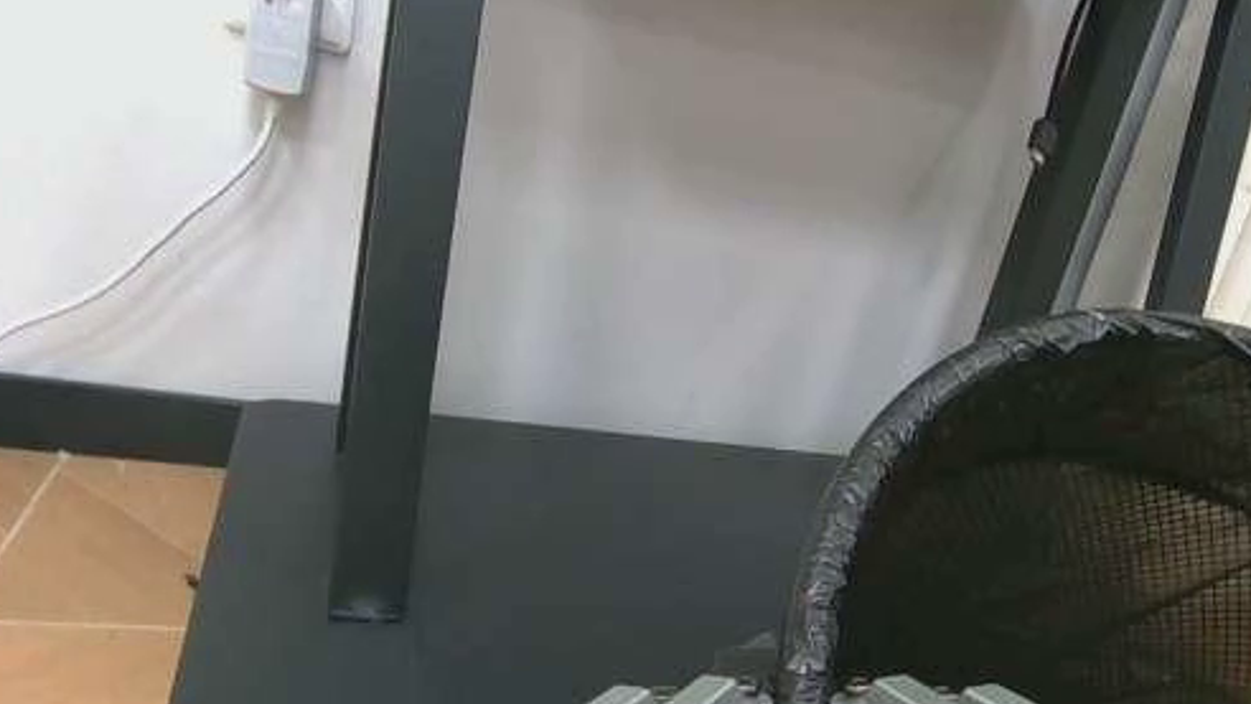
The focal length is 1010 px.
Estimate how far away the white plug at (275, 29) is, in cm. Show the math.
True size ≈ 4.8 cm
Edges: (246, 26), (317, 35)
Size in pixels = √((317 - 246)² + (35 - 26)²) = 72 px
Depth = focal length × true size / size in pixels = 1010 × 4.8 / 72 = 67.3 cm
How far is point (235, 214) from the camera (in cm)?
76.2
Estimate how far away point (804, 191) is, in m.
0.884
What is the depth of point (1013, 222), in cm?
95.5
